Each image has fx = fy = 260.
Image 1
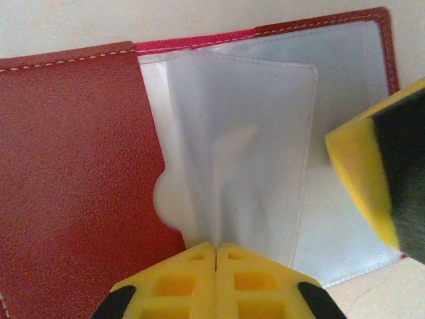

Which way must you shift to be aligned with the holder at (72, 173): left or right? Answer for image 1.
Left
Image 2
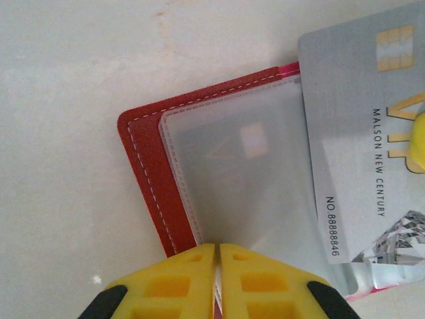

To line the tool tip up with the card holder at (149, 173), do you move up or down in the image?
Up
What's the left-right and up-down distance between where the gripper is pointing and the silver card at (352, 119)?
Right by 4.2 centimetres and up by 4.8 centimetres
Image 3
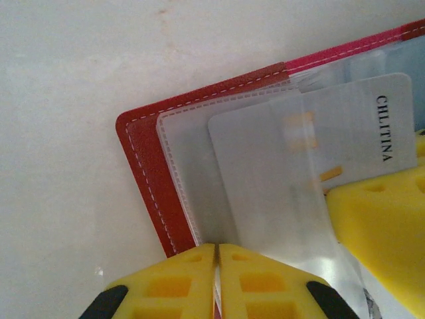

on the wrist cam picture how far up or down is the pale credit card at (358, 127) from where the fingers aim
Up by 4.7 centimetres
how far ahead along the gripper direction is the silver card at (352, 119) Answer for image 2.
1.0 centimetres
